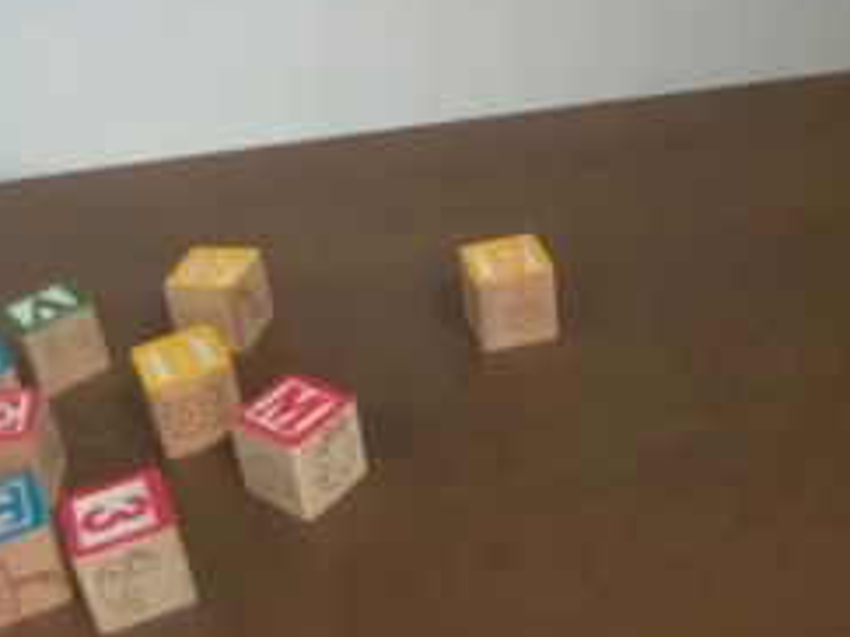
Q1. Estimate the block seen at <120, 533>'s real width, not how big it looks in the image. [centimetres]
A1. 3.0 centimetres

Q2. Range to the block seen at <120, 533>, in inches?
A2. 12.8 inches

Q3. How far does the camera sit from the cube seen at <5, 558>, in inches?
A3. 12.9 inches

